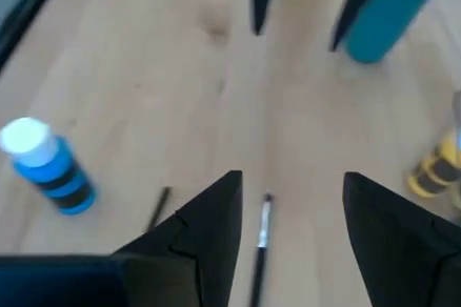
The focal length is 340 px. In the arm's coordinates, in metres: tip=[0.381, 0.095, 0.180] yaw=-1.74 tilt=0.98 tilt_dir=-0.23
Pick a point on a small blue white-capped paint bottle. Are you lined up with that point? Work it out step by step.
Small blue white-capped paint bottle: at (45, 163)
Spot straight below the gripper: (253, 295)
Error right in the picture ≈ -0.146 m
Error up in the picture ≈ 0.062 m
Picture right, in the arm's axes = (cos(yaw), sin(yaw)) = (cos(-1.74), sin(-1.74)) = (-0.168, -0.986)
Picture up, in the arm's axes = (-sin(yaw), cos(yaw)) = (0.986, -0.168)
Move = error right × picture right + error up × picture up = -0.146 × (-0.168, -0.986) + 0.062 × (0.986, -0.168) = (0.086, 0.134) m
Goal = tip + move = (0.381, 0.095) + (0.086, 0.134) = (0.467, 0.229) m
Length of the move = √(0.086² + 0.134²) = 0.159 m
Lined up (within 0.02 m)? 0.159 ≥ 0.02, so no
